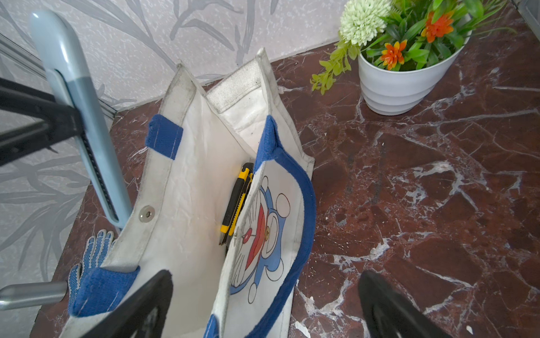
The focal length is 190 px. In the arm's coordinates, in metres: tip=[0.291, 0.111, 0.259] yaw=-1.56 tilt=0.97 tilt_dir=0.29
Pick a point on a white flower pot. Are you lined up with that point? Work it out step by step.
White flower pot: at (392, 90)
Where the gripper would land if it went straight down: (321, 272)
Gap right in the image ~ 0.141 m
Gap up in the image ~ 0.230 m
Image right, in the arm's axes = (cos(yaw), sin(yaw)) = (cos(-1.56), sin(-1.56)) = (0.011, -1.000)
Image up, in the arm's axes = (-sin(yaw), cos(yaw)) = (1.000, 0.011)
Move = gap right * image right + gap up * image up = 0.141 * (0.011, -1.000) + 0.230 * (1.000, 0.011) = (0.232, -0.138) m
New position = tip + move = (0.291, 0.111) + (0.232, -0.138) = (0.523, -0.027) m
Length of the move = sqrt(0.232**2 + (-0.138)**2) = 0.270 m
Lined up (within 0.02 m)? 0.270 >= 0.02, so no
